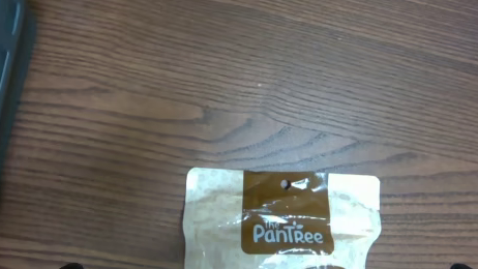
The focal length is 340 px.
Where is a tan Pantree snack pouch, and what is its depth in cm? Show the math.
Pixel: (281, 227)
Edges: (185, 259), (365, 259)
Size in the image = 365 - 185 = 180 px
Real size ≈ 14.1 cm
Depth = focal length × real size / size in the image = 340 × 14.1 / 180 = 26.6 cm
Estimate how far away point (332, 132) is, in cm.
28.2
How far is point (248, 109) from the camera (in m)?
0.27
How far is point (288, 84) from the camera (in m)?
0.28
